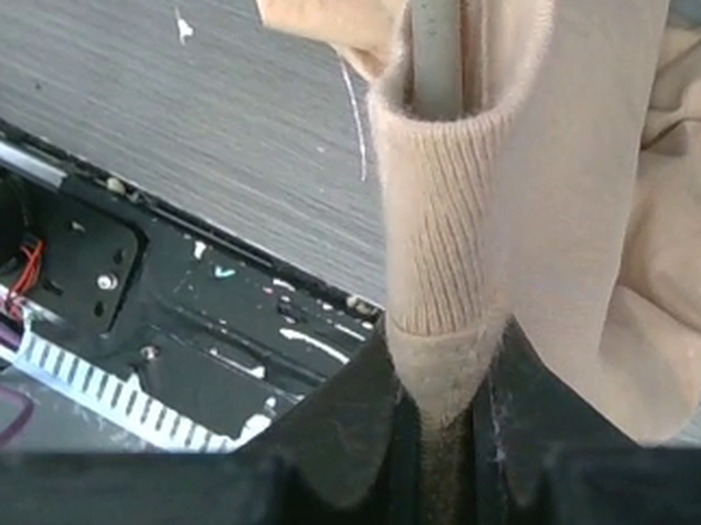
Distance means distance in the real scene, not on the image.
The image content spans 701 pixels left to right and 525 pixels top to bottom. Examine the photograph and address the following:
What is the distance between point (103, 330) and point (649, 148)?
0.343 meters

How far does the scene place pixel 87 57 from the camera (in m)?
0.543

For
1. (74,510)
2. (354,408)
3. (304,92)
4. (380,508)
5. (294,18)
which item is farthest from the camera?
(304,92)

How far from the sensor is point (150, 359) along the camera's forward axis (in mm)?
541

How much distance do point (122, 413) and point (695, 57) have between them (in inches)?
15.50

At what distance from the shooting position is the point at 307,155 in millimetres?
498

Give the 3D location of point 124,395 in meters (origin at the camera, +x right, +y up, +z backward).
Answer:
(-0.136, -0.081, -0.550)

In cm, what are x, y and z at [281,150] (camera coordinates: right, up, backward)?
(-3.9, 6.6, -50.3)

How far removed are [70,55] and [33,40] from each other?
29mm

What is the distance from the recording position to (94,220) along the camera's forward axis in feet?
1.765

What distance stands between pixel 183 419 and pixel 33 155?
0.190 metres

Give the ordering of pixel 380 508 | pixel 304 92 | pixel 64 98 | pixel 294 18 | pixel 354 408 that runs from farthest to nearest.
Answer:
pixel 64 98 > pixel 304 92 > pixel 294 18 > pixel 354 408 > pixel 380 508

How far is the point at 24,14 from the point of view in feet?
1.825

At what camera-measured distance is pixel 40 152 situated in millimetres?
558

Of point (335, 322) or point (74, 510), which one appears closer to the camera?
point (74, 510)

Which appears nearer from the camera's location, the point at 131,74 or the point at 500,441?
the point at 500,441

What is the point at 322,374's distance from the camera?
505 millimetres

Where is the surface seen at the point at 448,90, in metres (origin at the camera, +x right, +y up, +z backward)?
(0.012, 0.021, -0.101)

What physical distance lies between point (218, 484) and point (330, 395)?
0.063 m

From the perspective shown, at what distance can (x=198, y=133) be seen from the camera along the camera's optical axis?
521 millimetres

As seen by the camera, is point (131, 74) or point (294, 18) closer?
point (294, 18)

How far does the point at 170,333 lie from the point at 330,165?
0.470 feet

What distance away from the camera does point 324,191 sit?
19.54 inches
